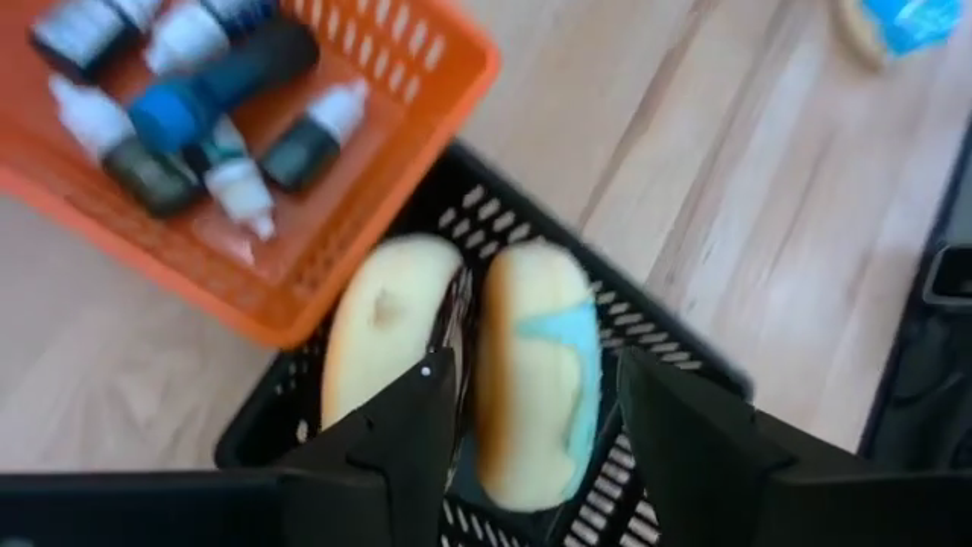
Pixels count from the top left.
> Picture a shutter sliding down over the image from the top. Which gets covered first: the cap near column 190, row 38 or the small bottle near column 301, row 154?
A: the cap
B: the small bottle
A
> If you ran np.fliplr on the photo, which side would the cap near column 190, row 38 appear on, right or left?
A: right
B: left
A
